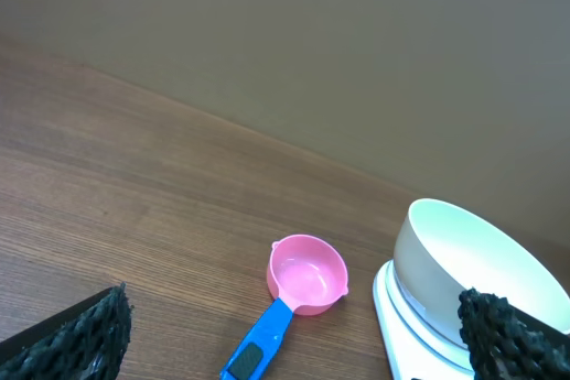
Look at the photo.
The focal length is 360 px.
What move in the plane normal to the approach direction makes the tool tip face the scale near x=427, y=358 head-on? (Unit: cm) Answer: Move 10.5 cm right and 19.5 cm down to align with the scale near x=427, y=358.
Fingertips to the pink scoop near x=307, y=274: how far? (Unit: cm) Answer: I estimate 26.0 cm.
From the fingertips, how far forward (along the gripper axis) is the scale near x=427, y=358? (Unit: cm) Answer: Still 13.5 cm.
